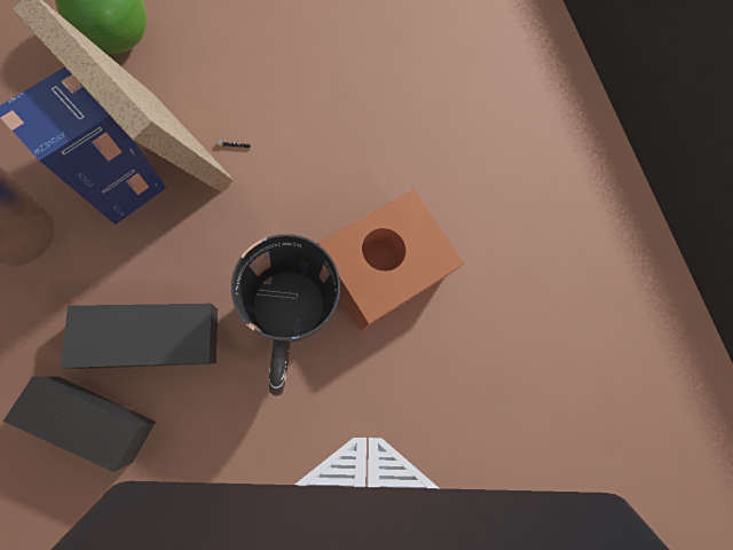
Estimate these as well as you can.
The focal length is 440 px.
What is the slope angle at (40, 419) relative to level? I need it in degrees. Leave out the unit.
0
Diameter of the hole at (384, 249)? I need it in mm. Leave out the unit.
35
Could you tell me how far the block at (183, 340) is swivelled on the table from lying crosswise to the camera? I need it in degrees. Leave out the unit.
2
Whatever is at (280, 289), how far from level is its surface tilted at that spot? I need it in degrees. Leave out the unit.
0
